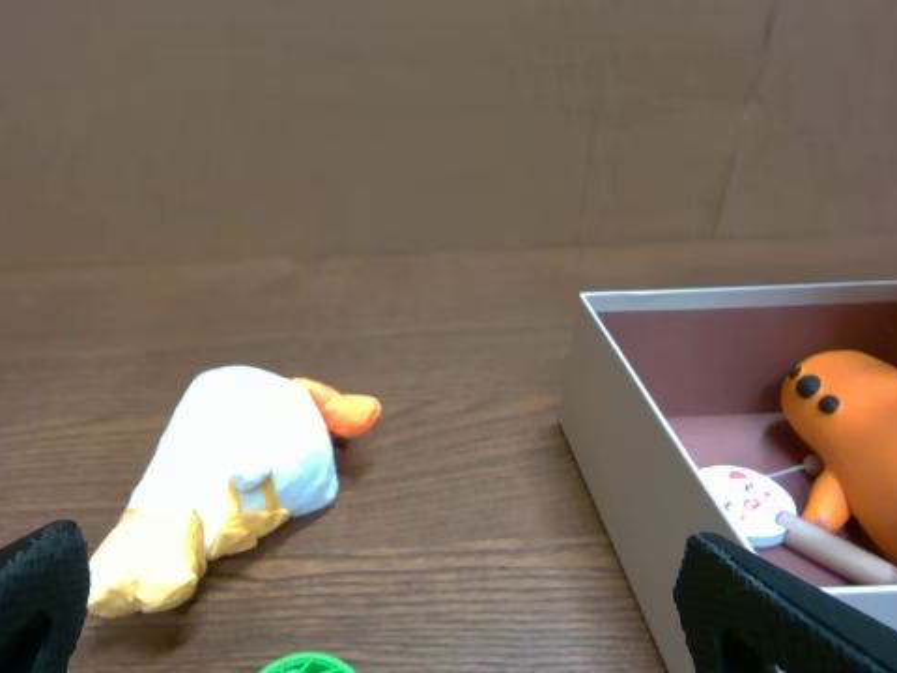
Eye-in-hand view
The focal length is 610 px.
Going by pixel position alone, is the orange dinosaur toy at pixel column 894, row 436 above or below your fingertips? above
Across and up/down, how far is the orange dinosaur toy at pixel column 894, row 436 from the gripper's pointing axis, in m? right 0.239 and down 0.093
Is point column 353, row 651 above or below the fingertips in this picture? below
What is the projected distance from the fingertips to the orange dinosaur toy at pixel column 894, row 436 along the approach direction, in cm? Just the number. 16.3
